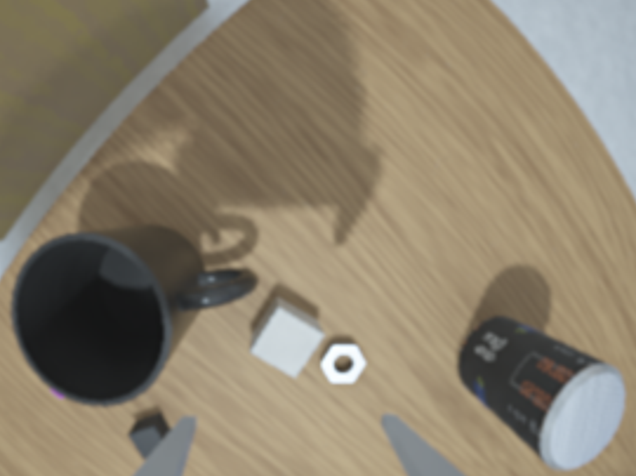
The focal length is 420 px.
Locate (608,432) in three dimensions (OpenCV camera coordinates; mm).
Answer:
(175, 108, 185)

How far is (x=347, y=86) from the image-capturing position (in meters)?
0.276

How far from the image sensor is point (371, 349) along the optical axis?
28.9 centimetres

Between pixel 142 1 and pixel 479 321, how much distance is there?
2.459 ft

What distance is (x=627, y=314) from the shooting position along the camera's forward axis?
322 millimetres

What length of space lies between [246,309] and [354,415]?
4.53 inches

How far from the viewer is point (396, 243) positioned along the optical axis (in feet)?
0.941

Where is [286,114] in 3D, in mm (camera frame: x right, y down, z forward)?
(-20, -83, 272)

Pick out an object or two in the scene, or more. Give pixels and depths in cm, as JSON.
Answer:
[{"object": "can", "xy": [542, 389], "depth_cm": 19.4}, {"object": "mug", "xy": [114, 309], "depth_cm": 26.1}, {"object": "block", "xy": [149, 434], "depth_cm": 25.0}, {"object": "nut", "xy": [342, 371], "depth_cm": 28.1}, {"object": "cube", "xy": [286, 338], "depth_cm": 24.7}]

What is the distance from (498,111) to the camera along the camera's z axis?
0.956 feet

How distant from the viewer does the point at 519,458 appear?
0.316 meters

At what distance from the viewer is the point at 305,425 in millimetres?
287

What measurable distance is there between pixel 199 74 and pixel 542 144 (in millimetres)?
265

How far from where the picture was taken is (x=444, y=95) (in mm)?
285
